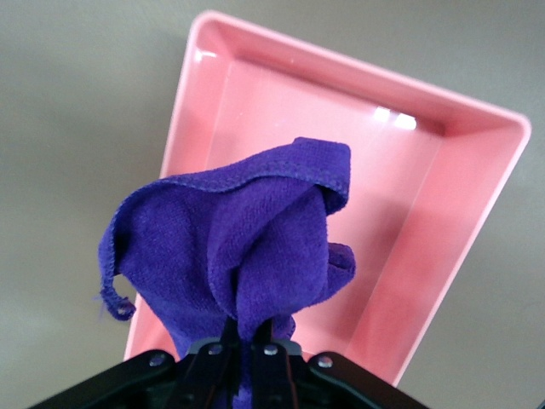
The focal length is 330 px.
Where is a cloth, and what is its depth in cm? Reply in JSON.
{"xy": [230, 256], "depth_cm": 12.9}
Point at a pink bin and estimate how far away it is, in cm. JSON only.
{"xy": [281, 101], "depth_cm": 32.1}
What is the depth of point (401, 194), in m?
0.346
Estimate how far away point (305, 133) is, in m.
0.329
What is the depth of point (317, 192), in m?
0.133
